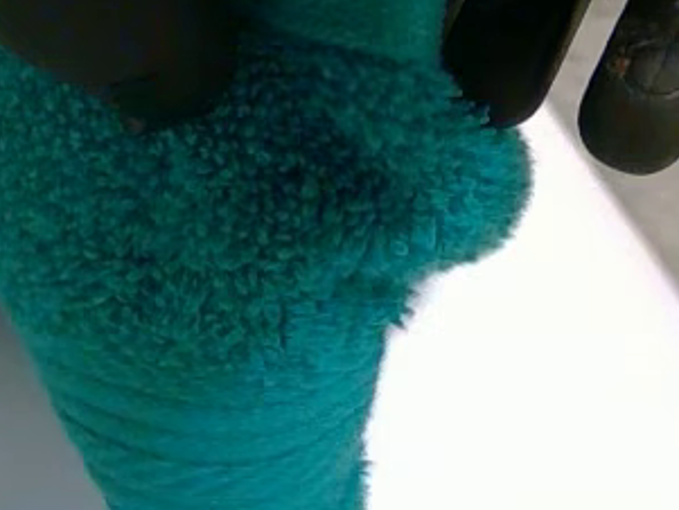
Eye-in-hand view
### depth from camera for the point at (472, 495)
30.8 cm.

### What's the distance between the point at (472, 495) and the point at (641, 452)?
15.0 cm.

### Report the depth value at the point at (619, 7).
57.3 cm.

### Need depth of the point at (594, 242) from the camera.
53.1 cm.

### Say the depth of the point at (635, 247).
58.4 cm.

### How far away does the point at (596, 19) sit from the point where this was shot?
58.1 cm.

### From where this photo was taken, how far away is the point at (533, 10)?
12.2 cm.

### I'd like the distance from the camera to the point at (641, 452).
42.3 cm.

